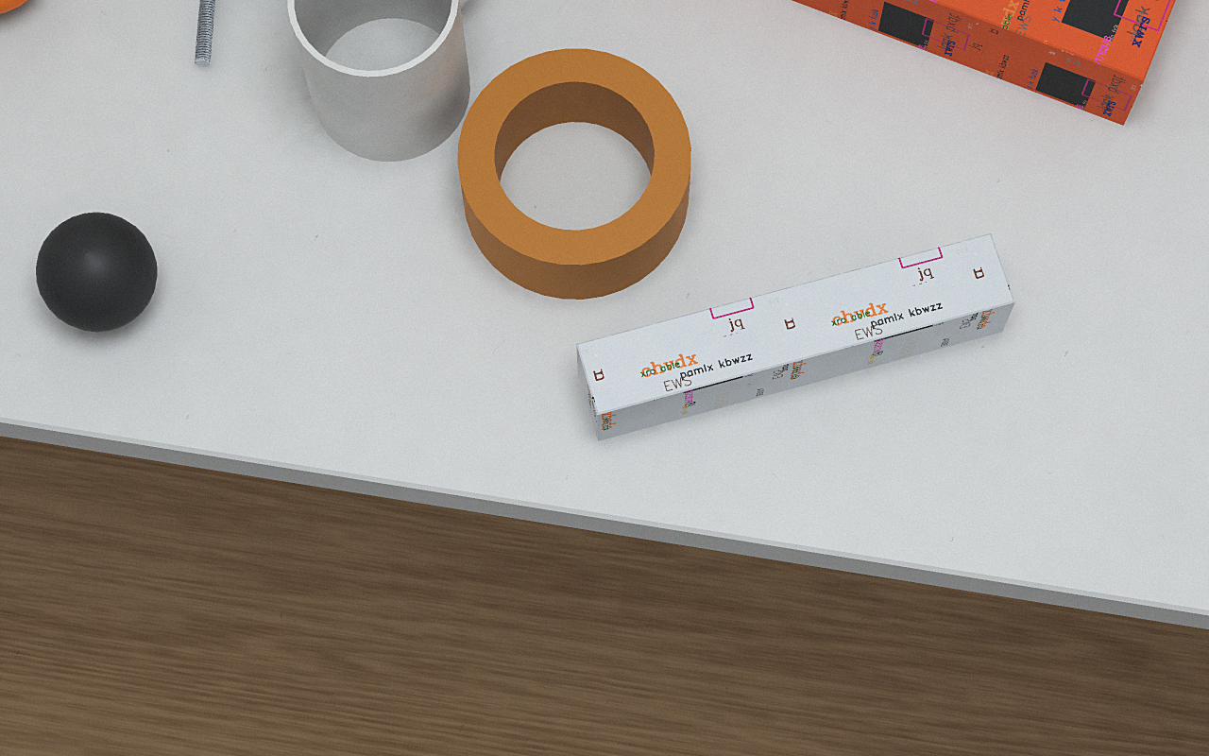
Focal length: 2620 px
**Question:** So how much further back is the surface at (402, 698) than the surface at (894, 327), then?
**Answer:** 2.3 feet

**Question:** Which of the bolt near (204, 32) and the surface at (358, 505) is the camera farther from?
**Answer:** the surface at (358, 505)

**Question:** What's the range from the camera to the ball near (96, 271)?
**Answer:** 4.0 feet

